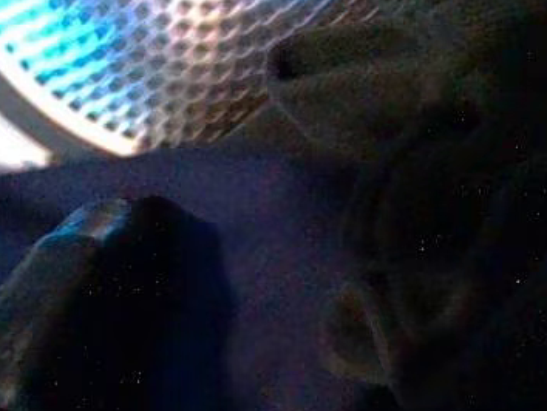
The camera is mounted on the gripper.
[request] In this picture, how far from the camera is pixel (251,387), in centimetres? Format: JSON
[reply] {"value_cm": 9.3}
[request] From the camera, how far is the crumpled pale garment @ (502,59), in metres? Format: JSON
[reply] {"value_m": 0.106}
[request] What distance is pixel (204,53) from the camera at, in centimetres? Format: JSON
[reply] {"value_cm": 39.9}
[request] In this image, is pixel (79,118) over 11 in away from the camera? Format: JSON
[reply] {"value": true}
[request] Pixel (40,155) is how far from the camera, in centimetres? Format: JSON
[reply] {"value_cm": 42.2}
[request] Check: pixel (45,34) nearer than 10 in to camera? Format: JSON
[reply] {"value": false}
